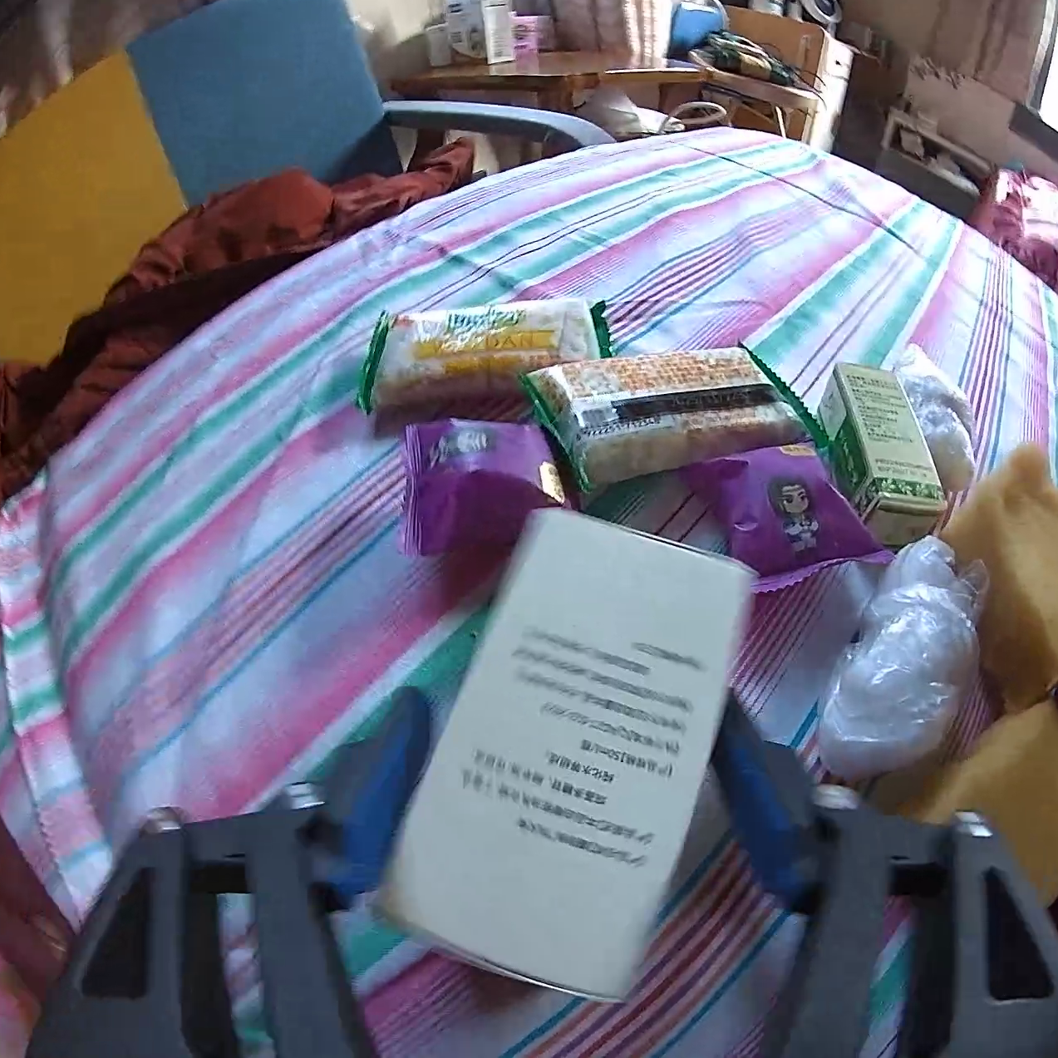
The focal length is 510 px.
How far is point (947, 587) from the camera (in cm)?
11.8
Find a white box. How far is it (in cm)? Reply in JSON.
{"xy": [552, 804], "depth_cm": 8.3}
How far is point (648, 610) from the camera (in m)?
0.10
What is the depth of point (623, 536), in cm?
11.0
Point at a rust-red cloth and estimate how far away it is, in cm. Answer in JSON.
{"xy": [261, 227], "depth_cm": 31.5}
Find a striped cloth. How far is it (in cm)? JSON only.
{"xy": [196, 606], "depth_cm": 15.9}
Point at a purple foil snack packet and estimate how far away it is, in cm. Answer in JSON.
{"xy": [478, 478], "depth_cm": 14.8}
